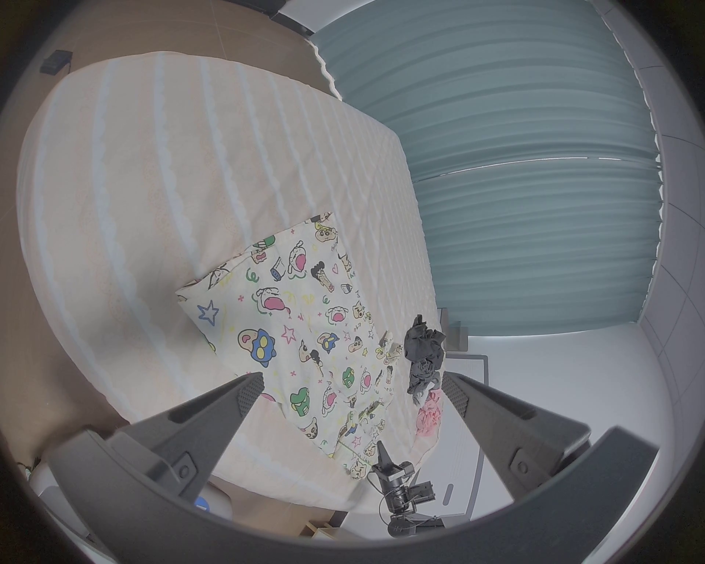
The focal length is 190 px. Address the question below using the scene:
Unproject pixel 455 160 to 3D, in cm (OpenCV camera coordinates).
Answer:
(76.0, -89.7, 114.9)

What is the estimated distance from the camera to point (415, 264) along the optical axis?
0.99 meters

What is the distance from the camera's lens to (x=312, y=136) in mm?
356

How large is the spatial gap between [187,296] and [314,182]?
307mm

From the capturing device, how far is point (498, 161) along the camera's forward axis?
3.304ft

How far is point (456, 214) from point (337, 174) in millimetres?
1301

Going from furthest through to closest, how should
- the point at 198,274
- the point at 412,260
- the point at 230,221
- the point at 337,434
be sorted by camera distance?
the point at 412,260 > the point at 337,434 > the point at 230,221 > the point at 198,274

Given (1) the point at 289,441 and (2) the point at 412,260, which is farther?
(2) the point at 412,260

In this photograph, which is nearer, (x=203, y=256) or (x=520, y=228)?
(x=203, y=256)

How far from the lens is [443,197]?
4.392 ft

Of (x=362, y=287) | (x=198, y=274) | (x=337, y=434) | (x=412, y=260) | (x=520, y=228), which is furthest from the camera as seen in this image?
(x=520, y=228)

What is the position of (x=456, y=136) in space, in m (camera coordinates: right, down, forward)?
(0.753, -1.047, 1.046)

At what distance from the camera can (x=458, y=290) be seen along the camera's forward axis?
170.8cm

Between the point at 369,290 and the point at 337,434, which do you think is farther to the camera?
the point at 369,290

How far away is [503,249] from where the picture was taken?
4.285ft

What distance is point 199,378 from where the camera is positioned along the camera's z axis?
0.530 feet

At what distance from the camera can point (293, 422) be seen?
25.8cm

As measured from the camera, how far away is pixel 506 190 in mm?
1079

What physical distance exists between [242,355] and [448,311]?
2.05m

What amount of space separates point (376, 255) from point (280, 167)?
1.196ft

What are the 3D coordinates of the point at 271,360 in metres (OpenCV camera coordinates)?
(-0.108, 0.105, 0.234)

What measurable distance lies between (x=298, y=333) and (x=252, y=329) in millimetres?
82

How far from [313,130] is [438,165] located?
1261 mm
